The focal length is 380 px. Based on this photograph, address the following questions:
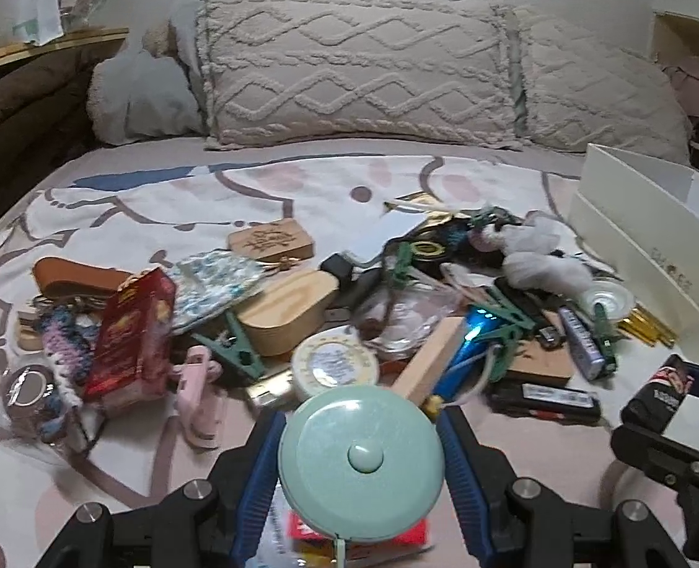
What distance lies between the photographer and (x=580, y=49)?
0.69 m

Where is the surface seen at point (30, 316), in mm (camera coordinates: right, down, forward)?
(-249, 18, 219)

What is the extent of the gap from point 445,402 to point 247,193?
1.088ft

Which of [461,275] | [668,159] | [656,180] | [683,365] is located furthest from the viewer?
[668,159]

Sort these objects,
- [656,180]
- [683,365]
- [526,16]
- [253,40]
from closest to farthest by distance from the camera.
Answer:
[683,365]
[656,180]
[253,40]
[526,16]

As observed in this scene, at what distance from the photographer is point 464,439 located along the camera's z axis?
9.2cm

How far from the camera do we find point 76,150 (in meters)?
0.65

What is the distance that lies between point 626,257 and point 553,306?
0.16 metres

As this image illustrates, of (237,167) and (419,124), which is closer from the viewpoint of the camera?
(237,167)

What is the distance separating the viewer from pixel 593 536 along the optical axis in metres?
0.05

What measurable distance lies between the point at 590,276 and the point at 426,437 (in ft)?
0.77

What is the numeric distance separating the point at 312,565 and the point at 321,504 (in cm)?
8.6

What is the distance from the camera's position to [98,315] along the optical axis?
0.855 ft

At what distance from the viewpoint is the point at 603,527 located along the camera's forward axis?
5.6cm

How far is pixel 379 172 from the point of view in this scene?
1.487ft

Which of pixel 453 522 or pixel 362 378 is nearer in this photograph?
pixel 453 522

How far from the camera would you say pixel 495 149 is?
750mm

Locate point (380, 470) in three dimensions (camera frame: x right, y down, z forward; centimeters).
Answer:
(0.8, 4.9, 9.1)

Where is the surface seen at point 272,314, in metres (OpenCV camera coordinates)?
(-0.050, 0.019, 0.245)

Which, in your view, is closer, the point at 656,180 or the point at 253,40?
the point at 656,180

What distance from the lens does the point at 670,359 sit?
156mm

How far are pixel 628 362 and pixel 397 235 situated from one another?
0.23m

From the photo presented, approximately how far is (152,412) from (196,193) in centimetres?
30.8
